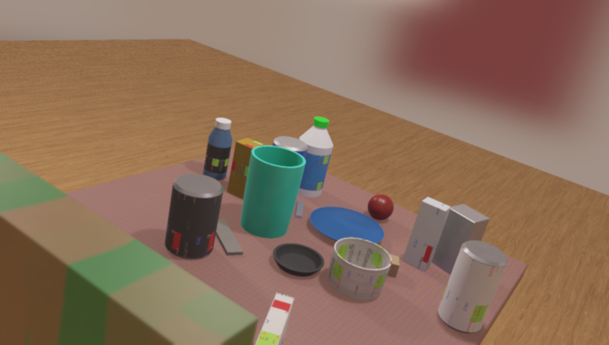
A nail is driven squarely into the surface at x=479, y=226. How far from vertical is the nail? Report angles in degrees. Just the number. 90
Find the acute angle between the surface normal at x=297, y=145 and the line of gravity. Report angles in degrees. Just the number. 2
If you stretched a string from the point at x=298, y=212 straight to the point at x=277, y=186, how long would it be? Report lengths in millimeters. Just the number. 157
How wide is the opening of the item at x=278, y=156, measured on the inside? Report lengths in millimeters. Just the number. 83
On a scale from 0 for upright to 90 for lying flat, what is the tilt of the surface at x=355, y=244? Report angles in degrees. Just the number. 0
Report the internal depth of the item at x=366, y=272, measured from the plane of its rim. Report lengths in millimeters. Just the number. 51
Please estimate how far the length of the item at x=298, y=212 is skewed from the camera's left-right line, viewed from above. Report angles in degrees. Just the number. 87
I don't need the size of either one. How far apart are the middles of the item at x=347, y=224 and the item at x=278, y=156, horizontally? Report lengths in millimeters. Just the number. 154
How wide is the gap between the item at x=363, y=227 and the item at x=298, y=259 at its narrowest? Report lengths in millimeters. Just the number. 57
